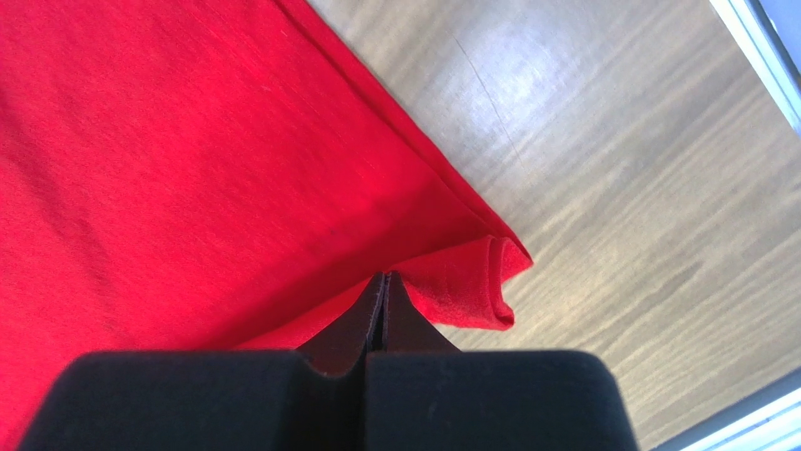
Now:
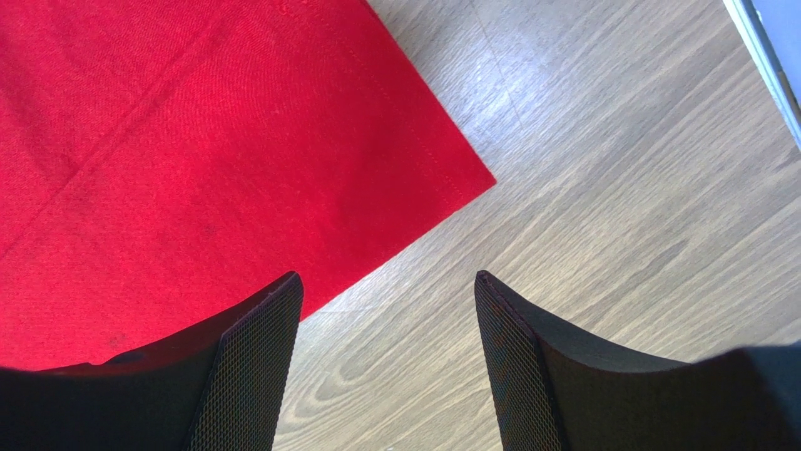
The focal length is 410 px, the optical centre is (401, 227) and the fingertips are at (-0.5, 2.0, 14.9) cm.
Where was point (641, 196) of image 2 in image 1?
[649, 223]
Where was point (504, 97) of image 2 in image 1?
[503, 138]
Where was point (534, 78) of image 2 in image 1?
[531, 117]
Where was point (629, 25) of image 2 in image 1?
[628, 59]
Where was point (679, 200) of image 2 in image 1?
[691, 224]
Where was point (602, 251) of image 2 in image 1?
[612, 277]
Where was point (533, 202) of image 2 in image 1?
[539, 236]
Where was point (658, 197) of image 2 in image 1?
[668, 223]
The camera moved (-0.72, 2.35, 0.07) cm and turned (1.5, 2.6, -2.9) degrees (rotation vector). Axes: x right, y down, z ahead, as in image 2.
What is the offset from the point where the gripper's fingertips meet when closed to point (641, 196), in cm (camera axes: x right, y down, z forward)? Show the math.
In image 1: (649, 223)
Lens distortion: small
Without the rotation = (649, 223) rotated by (-1.5, -2.6, 2.9) degrees = (624, 245)
Shift in y = 245 - 196 = 49 px
Pixels from centre = 245 - 227 = 18 px
Depth = (focal length * move down - pixels from centre * move ahead) / shift = (410 * 2.35 - 18 * 0.07) / 49 = (963.5 - 1.26) / 49 = 962.24 / 49 = 19.6 cm
Right of the camera = (x - centre x) * depth / focal length = (641 - 401) * 19.6 / 410 = 11.5 cm
Down from the camera = (y - centre y) * depth / focal length = (196 - 227) * 19.6 / 410 = -1.5 cm
Offset = (right, down, depth) - fingertips = (11.5, -1.5, 19.6) - (-0.5, 2.0, 14.9) = (12.0, -3.5, 4.7) cm
Would closing now pinch that exact spot? no
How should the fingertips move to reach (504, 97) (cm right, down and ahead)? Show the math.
In image 1: (503, 138)
Lens distortion: small
Without the rotation = (503, 138) rotated by (-1.5, -2.6, 2.9) degrees = (487, 155)
Shift in y = 155 - 97 = 58 px
Pixels from centre = 155 - 227 = -72 px
Depth = (focal length * move down - pixels from centre * move ahead) / shift = (410 * 2.35 - (-72) * 0.07) / 58 = (963.5 - (-5.04)) / 58 = 968.54 / 58 = 16.7 cm
Right of the camera = (x - centre x) * depth / focal length = (504 - 401) * 16.7 / 410 = 4.2 cm
Down from the camera = (y - centre y) * depth / focal length = (97 - 227) * 16.7 / 410 = -5.3 cm
Offset = (right, down, depth) - fingertips = (4.2, -5.3, 16.7) - (-0.5, 2.0, 14.9) = (4.7, -7.3, 1.8) cm
Would closing now pinch that exact spot? no
